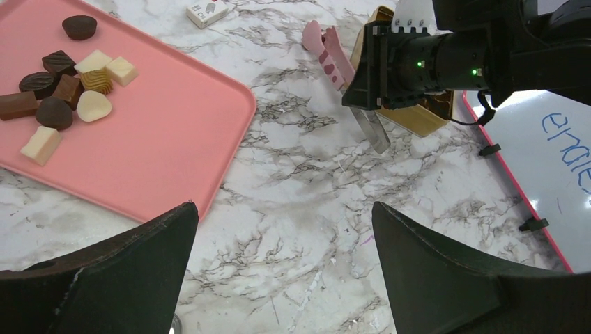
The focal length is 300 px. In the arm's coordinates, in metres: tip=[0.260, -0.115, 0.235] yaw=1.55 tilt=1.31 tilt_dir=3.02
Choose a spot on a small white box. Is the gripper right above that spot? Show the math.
Small white box: at (205, 17)
Spot straight below the gripper: (221, 263)
Error right in the picture: about -0.060 m
Error up in the picture: about 0.340 m
Picture right, in the arm's axes = (cos(yaw), sin(yaw)) = (cos(1.55), sin(1.55)) = (0.021, 1.000)
Picture up, in the arm's axes = (-sin(yaw), cos(yaw)) = (-1.000, 0.021)
Move = error right * picture right + error up * picture up = -0.060 * (0.021, 1.000) + 0.340 * (-1.000, 0.021) = (-0.341, -0.053) m
Goal = tip + move = (0.260, -0.115) + (-0.341, -0.053) = (-0.081, -0.168) m
Distance to move = sqrt((-0.341)^2 + (-0.053)^2) = 0.345 m
Lined up (within 0.02 m)? 0.345 >= 0.02, so no
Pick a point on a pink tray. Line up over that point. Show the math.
Pink tray: at (142, 160)
Spot straight below the gripper: (221, 263)
Error right in the picture: about -0.100 m
Error up in the picture: about 0.110 m
Picture right, in the arm's axes = (cos(yaw), sin(yaw)) = (cos(1.55), sin(1.55)) = (0.021, 1.000)
Picture up, in the arm's axes = (-sin(yaw), cos(yaw)) = (-1.000, 0.021)
Move = error right * picture right + error up * picture up = -0.100 * (0.021, 1.000) + 0.110 * (-1.000, 0.021) = (-0.112, -0.098) m
Goal = tip + move = (0.260, -0.115) + (-0.112, -0.098) = (0.148, -0.213) m
Distance to move = sqrt((-0.112)^2 + (-0.098)^2) = 0.149 m
Lined up to begin with (within 0.02 m)? 0.149 >= 0.02, so no
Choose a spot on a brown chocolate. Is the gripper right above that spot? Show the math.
Brown chocolate: at (68, 90)
Spot straight below the gripper: (221, 263)
Error right in the picture: about -0.186 m
Error up in the picture: about 0.172 m
Picture right, in the arm's axes = (cos(yaw), sin(yaw)) = (cos(1.55), sin(1.55)) = (0.021, 1.000)
Picture up, in the arm's axes = (-sin(yaw), cos(yaw)) = (-1.000, 0.021)
Move = error right * picture right + error up * picture up = -0.186 * (0.021, 1.000) + 0.172 * (-1.000, 0.021) = (-0.176, -0.182) m
Goal = tip + move = (0.260, -0.115) + (-0.176, -0.182) = (0.084, -0.297) m
Distance to move = sqrt((-0.176)^2 + (-0.182)^2) = 0.253 m
Lined up (within 0.02 m)? 0.253 >= 0.02, so no
